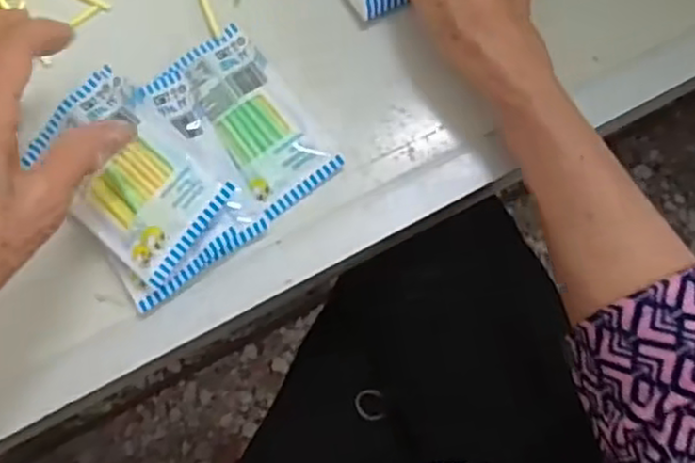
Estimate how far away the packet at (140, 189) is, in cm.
36.4
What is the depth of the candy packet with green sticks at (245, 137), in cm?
38.6
